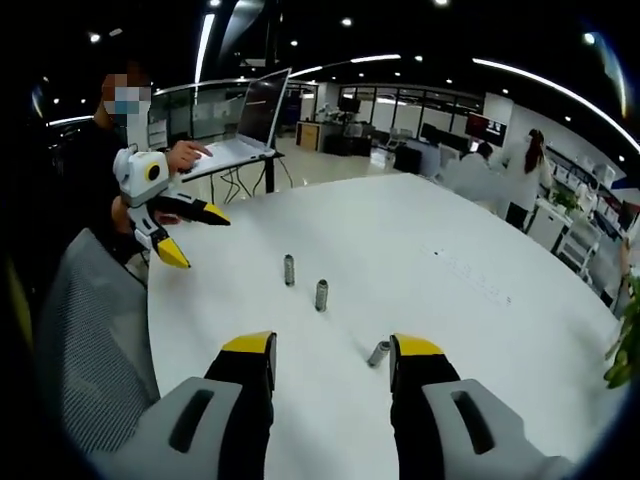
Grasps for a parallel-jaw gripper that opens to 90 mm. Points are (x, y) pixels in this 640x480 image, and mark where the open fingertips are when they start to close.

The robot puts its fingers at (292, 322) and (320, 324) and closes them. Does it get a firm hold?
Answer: No

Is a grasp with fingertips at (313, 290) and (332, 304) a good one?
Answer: Yes

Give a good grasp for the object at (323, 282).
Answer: [[308, 297], [333, 299]]

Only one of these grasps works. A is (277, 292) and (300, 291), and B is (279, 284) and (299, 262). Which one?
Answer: B

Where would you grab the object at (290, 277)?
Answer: [[278, 273], [300, 272]]

